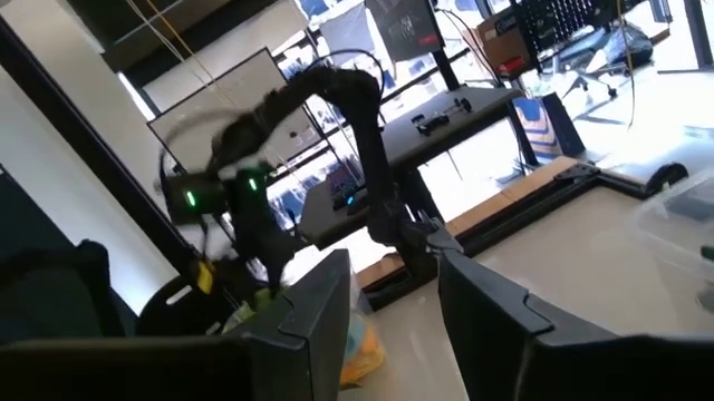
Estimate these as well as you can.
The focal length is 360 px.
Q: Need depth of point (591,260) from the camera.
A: Approximately 53.9 cm.
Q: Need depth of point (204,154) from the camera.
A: Approximately 347.9 cm.
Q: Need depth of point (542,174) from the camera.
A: Approximately 80.9 cm.
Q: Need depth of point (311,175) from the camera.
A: Approximately 355.6 cm.
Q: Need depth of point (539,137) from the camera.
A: Approximately 278.3 cm.
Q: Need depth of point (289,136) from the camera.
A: Approximately 345.3 cm.
